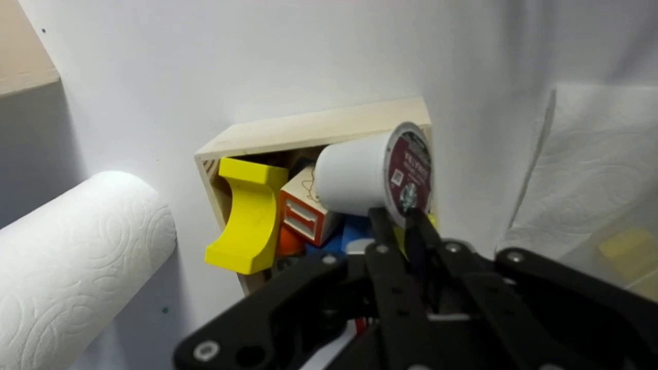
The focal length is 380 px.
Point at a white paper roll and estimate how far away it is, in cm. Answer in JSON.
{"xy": [77, 257], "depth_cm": 22.4}
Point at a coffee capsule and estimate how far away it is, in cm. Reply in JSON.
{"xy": [350, 177], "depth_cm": 16.8}
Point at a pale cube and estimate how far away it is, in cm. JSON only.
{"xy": [302, 211], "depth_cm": 19.3}
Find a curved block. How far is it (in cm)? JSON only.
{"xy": [252, 216], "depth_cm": 20.3}
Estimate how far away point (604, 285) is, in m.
0.11
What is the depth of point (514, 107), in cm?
23.1
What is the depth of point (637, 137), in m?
0.23
